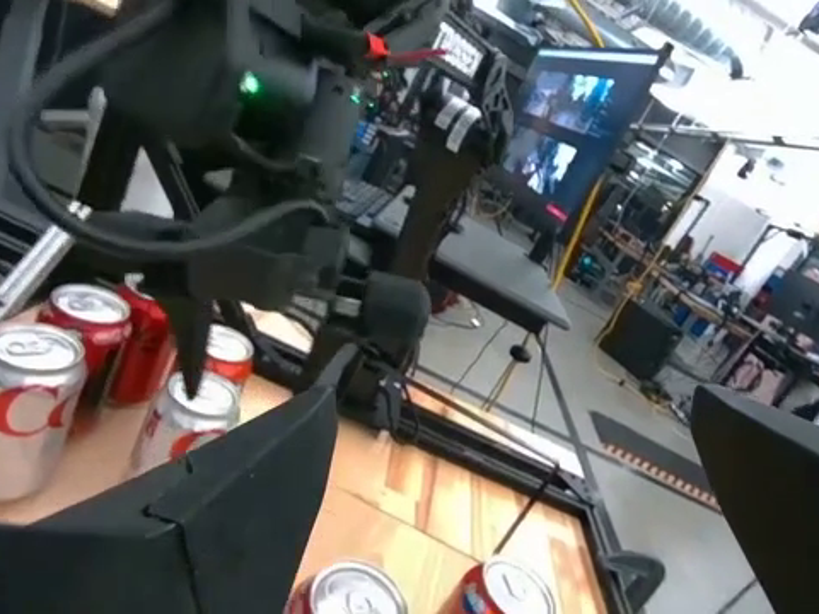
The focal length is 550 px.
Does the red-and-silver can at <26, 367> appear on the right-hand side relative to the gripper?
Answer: no
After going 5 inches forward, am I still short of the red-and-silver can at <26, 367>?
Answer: yes
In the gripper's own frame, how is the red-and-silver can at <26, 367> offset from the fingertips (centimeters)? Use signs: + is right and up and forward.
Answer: -30.5, -10.7, 23.0
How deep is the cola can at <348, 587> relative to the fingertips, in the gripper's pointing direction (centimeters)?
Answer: 12.1
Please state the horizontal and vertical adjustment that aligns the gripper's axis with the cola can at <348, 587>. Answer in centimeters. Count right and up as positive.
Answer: -7.3, -18.0
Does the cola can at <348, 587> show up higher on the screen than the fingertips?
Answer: no
